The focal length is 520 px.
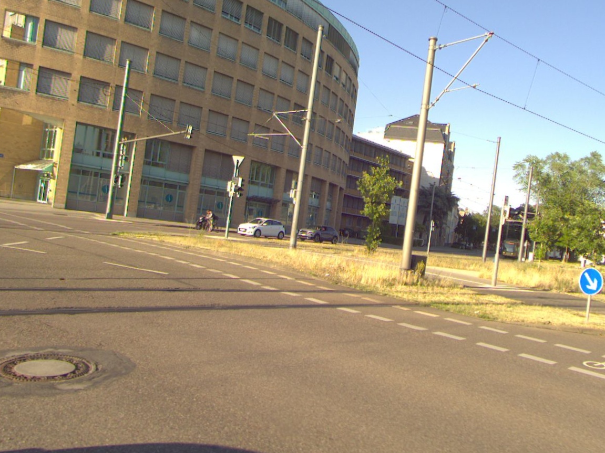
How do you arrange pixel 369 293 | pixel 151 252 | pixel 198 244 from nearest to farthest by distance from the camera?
pixel 369 293 → pixel 151 252 → pixel 198 244

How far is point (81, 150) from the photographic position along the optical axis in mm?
45814

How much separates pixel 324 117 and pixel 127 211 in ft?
89.9

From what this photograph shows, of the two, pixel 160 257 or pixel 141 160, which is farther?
pixel 141 160

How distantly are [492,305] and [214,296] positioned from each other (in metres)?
7.68

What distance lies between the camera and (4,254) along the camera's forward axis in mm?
10760

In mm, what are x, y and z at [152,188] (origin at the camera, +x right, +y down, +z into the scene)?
(-13172, -3212, 46210)

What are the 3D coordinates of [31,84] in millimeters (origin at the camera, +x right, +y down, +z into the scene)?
(-20598, -10412, 40328)

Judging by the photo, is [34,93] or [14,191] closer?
[34,93]

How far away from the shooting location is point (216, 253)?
55.0ft

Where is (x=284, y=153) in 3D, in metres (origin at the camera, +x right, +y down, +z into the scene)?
(-1.89, -7.54, 55.87)

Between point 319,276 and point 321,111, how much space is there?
49642 millimetres

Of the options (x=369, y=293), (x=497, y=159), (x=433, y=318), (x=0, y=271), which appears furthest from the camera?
(x=497, y=159)

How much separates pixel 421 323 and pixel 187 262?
6818 mm

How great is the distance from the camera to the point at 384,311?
1010cm

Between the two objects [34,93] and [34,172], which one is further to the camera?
[34,172]

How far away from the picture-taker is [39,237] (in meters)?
15.8

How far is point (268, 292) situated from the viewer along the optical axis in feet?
34.5

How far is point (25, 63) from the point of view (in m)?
40.1

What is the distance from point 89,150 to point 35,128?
38.0 feet

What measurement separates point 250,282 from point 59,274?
3842 mm

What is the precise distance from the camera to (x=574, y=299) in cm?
1917

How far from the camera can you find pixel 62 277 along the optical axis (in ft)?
29.9
